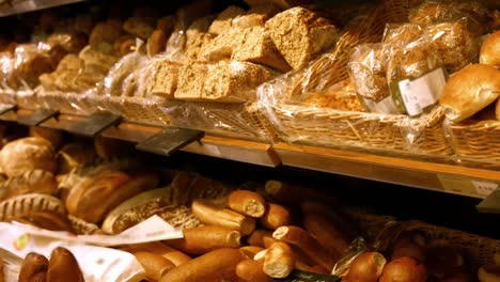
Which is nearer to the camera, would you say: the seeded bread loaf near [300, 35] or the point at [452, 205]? the seeded bread loaf near [300, 35]
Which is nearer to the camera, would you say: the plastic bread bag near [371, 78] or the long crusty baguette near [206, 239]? the plastic bread bag
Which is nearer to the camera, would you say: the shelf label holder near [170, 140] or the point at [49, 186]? the shelf label holder near [170, 140]
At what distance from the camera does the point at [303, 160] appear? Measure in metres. 1.927 metres
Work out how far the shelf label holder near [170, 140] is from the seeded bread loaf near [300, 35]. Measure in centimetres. 47.1 centimetres
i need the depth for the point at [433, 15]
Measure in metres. 1.933 metres
